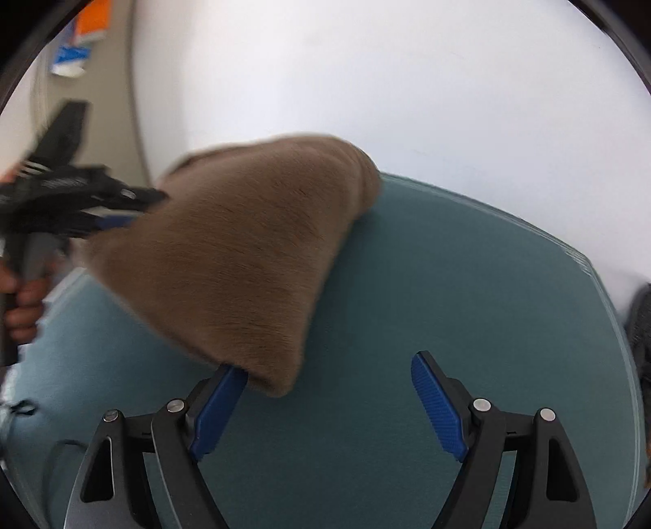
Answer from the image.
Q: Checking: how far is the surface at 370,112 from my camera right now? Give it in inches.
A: About 16 in.
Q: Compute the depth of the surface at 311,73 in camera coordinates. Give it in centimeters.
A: Around 39 cm.
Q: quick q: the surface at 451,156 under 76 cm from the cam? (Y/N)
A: Y
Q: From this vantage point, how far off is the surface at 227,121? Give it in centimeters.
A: 54 cm.
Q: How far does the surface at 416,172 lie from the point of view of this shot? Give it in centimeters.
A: It's about 46 cm away.
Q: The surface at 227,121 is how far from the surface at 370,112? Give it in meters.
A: Just about 0.40 m.
